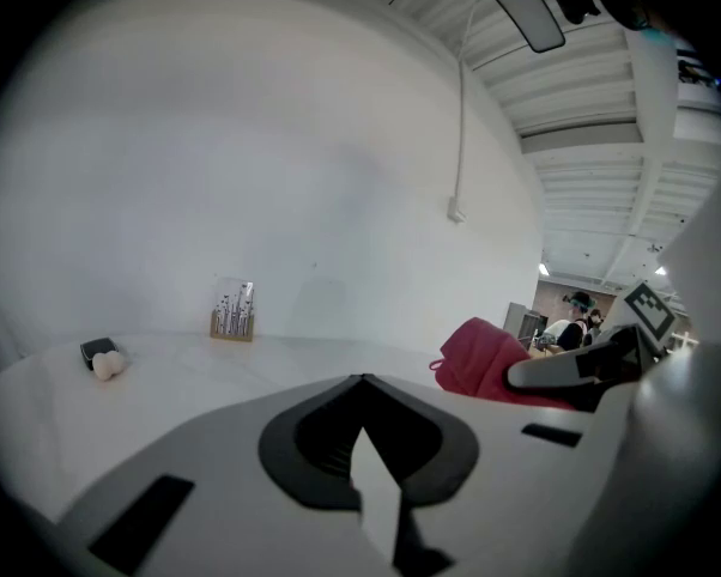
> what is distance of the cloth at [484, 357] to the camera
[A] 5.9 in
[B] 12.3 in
[A] 5.9 in
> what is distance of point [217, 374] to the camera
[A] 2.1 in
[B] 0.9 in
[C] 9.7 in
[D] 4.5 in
[C] 9.7 in
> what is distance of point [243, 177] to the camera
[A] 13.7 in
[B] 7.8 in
[A] 13.7 in
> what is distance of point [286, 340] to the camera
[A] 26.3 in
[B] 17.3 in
[B] 17.3 in
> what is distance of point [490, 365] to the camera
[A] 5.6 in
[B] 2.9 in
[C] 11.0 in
[A] 5.6 in
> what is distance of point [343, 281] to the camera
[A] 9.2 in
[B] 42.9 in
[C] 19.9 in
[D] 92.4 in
[C] 19.9 in
